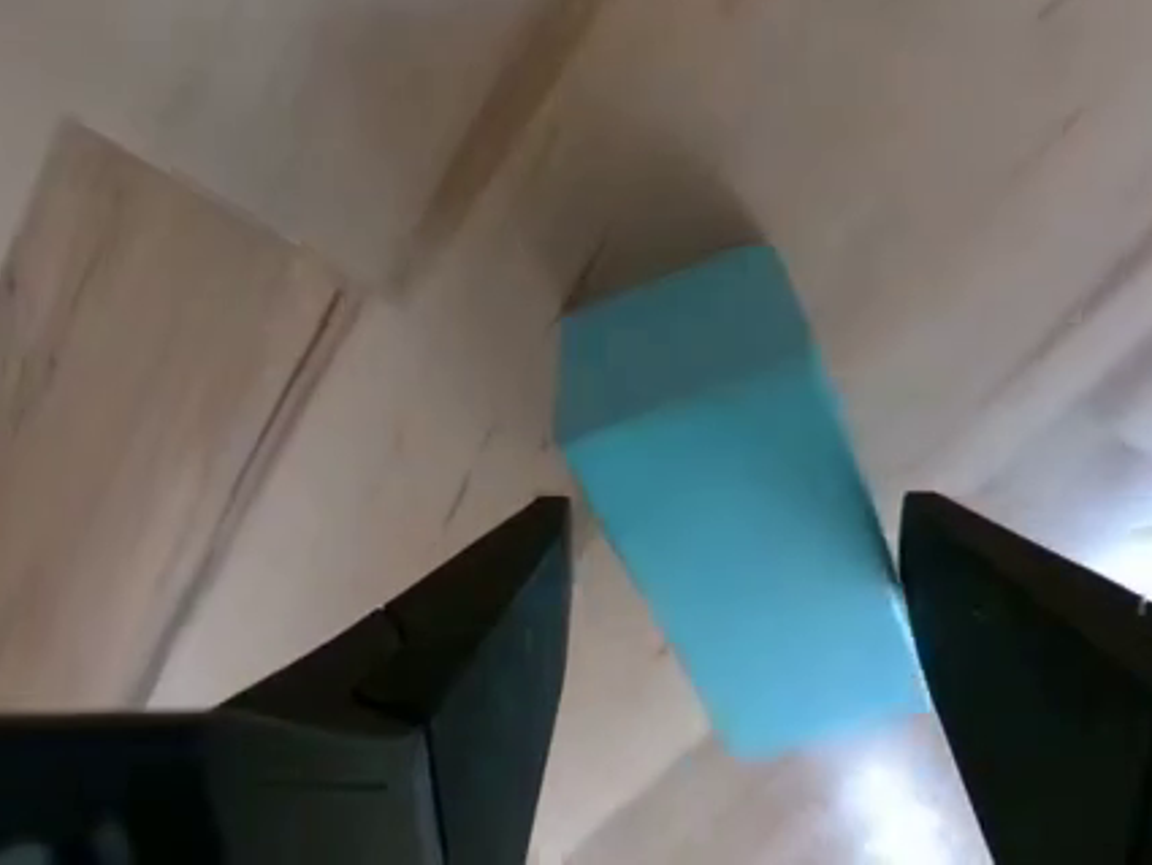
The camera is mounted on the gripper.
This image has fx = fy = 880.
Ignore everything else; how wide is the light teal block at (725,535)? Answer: Just about 2.9 cm.
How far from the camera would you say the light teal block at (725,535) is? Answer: Looks like 10.3 cm.
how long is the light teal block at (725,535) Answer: About 6.8 cm.
